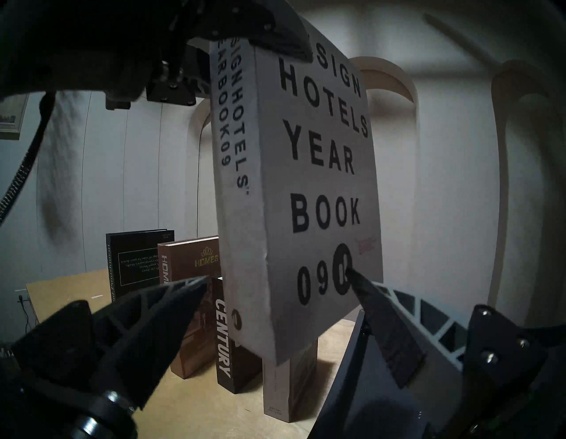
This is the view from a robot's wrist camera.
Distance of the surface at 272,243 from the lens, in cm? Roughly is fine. 10 cm
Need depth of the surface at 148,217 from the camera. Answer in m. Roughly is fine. 2.26 m
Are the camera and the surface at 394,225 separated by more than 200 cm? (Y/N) N
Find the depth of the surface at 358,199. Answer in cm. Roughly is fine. 18 cm
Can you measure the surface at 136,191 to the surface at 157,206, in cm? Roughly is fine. 30 cm
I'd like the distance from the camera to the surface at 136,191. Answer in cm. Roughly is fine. 210 cm
